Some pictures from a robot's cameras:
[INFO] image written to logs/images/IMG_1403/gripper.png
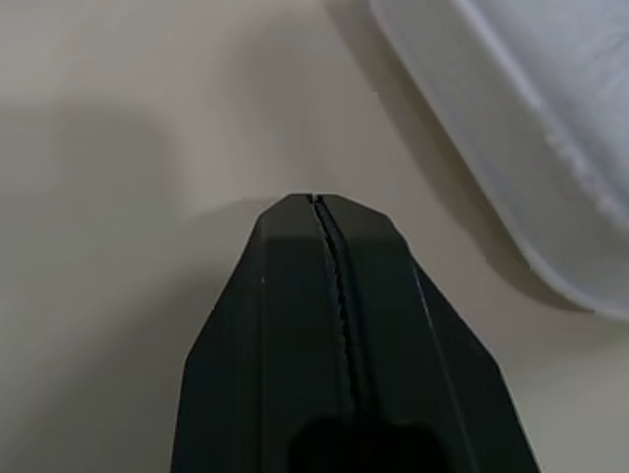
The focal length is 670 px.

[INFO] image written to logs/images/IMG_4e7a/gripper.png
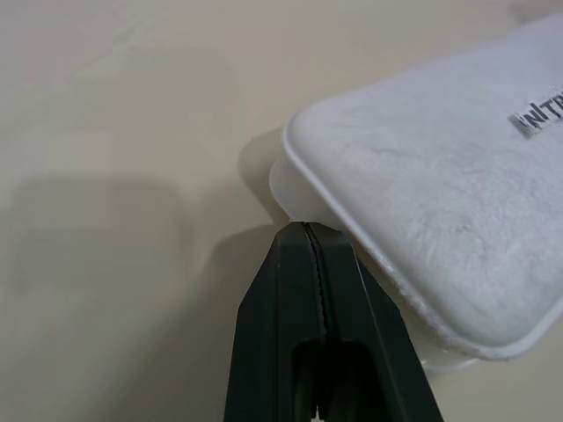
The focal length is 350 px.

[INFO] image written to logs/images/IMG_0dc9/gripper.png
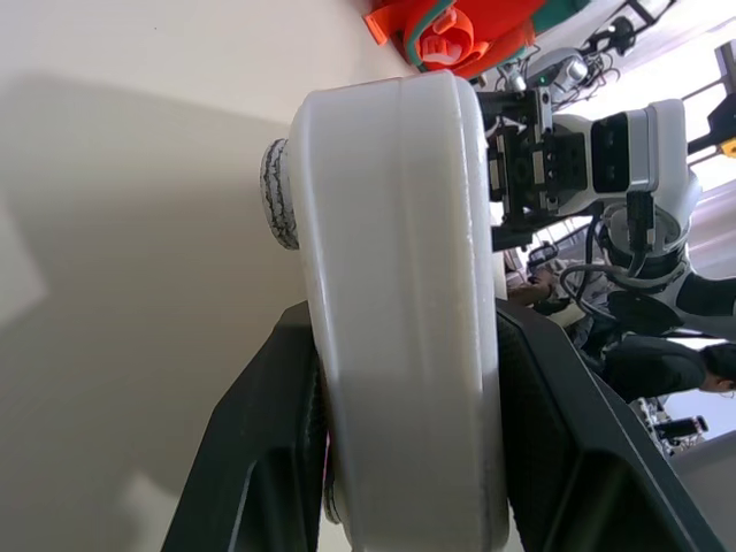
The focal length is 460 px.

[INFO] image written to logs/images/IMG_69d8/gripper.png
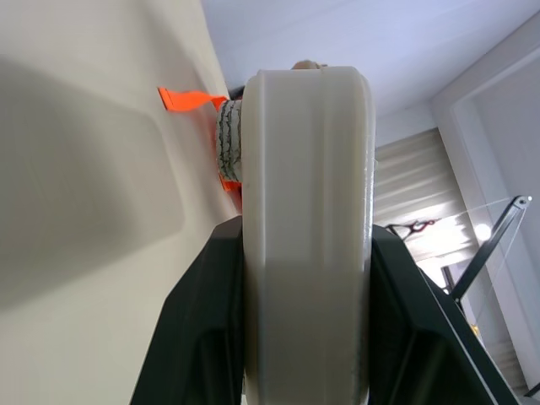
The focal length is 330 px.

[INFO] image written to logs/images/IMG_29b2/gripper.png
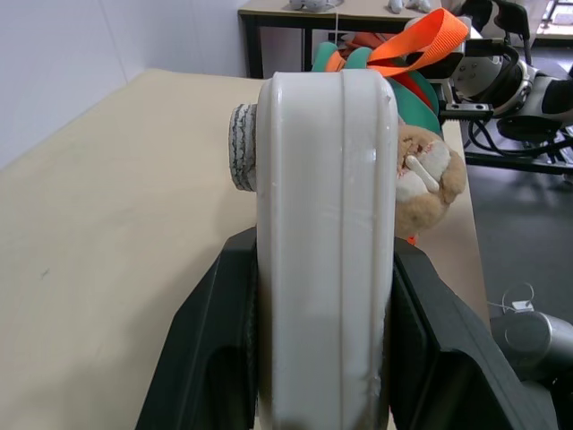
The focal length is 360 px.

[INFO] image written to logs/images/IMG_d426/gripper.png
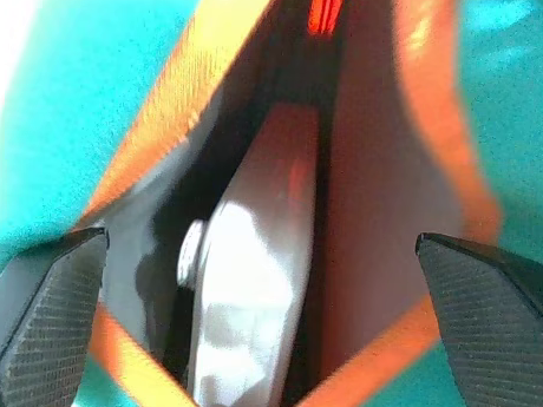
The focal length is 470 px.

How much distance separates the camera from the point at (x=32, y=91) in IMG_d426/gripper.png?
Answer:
The camera is 7.6 cm from the point at (x=32, y=91) in IMG_d426/gripper.png.
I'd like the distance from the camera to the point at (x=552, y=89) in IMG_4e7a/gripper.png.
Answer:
Estimated at 12.4 cm.
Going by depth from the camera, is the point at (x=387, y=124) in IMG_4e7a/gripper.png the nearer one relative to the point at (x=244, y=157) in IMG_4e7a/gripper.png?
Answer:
Yes.
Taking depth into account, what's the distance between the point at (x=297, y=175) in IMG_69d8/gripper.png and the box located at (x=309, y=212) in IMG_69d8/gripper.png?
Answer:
Around 0.8 cm.
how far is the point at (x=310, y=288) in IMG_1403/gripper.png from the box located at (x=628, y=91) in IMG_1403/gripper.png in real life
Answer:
Best guess: 5.1 cm.
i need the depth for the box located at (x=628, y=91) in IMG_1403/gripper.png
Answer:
About 8.8 cm from the camera.
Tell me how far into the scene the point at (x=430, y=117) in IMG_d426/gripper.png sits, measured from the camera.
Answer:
Around 9.8 cm.
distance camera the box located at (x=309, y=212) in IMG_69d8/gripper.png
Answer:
Close to 6.7 cm.
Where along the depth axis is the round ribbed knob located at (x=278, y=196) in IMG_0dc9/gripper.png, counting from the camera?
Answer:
It's 7.6 cm away.
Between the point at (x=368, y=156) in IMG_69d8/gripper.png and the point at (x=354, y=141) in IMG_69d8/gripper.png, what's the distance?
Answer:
0.4 cm
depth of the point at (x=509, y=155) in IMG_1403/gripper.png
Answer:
It's 10.1 cm away.
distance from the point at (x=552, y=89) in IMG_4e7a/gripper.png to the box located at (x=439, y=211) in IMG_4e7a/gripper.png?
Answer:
Just about 8.4 cm.
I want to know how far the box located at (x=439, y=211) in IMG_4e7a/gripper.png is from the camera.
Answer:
Roughly 8.5 cm from the viewpoint.
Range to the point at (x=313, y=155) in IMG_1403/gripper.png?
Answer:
I'd estimate 11.6 cm.
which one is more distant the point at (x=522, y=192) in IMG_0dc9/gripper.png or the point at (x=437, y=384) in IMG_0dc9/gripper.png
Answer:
The point at (x=522, y=192) in IMG_0dc9/gripper.png is further away.
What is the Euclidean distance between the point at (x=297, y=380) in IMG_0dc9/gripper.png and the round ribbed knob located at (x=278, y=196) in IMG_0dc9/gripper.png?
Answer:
Around 3.1 cm, point to point.
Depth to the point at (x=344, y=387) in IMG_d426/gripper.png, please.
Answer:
Depth: 10.4 cm.
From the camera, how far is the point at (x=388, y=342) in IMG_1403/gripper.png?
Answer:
The point at (x=388, y=342) in IMG_1403/gripper.png sits about 6.5 cm away.
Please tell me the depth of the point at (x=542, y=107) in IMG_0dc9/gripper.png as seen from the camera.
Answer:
Approximately 25.4 cm.
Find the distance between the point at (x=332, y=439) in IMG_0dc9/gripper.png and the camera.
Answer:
7.2 cm or so.
